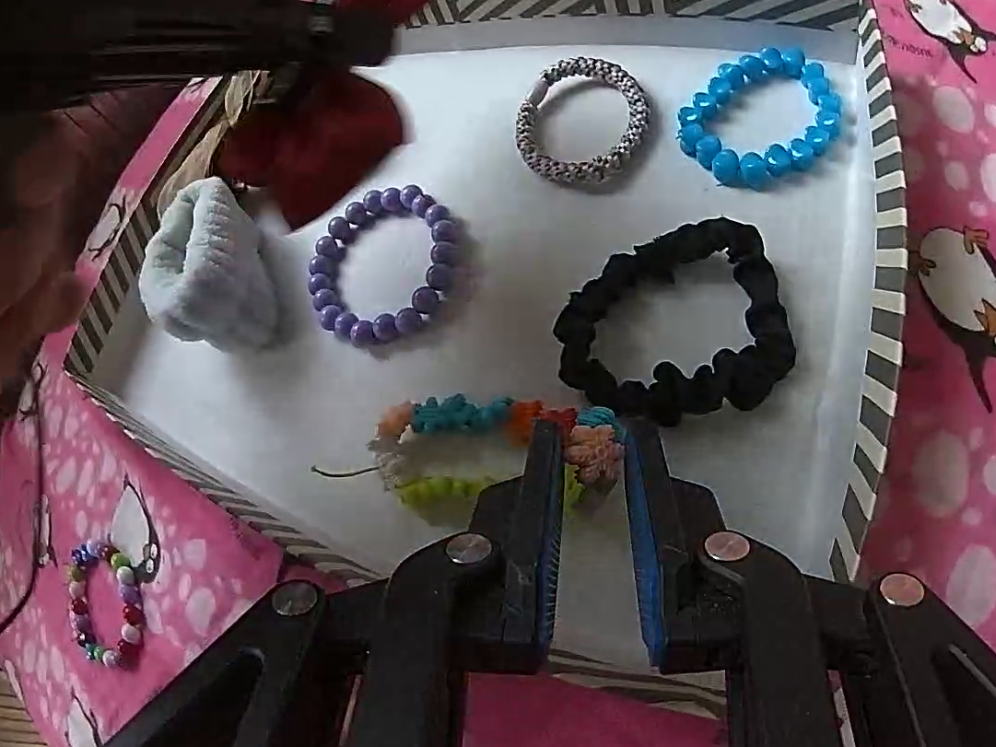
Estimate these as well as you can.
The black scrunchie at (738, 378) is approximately 6.3 cm in width.
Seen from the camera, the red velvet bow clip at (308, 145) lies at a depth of 14.7 cm.
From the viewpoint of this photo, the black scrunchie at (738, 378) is 14.4 cm away.
